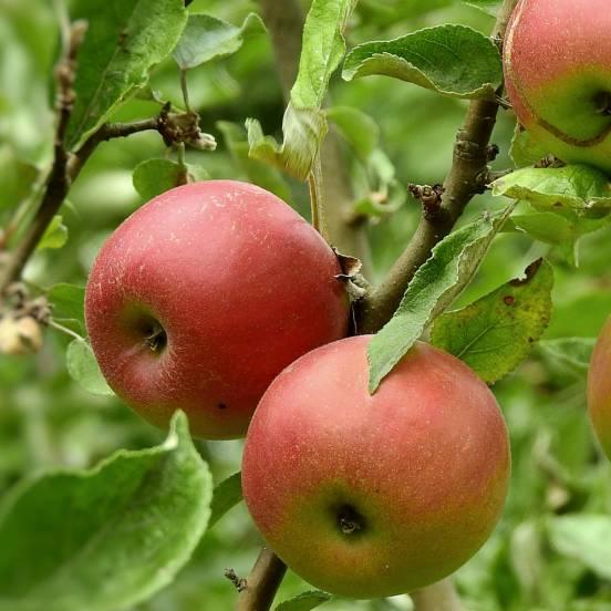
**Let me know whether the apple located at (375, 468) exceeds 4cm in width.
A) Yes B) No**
A

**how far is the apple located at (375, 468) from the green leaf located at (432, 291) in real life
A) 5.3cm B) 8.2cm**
A

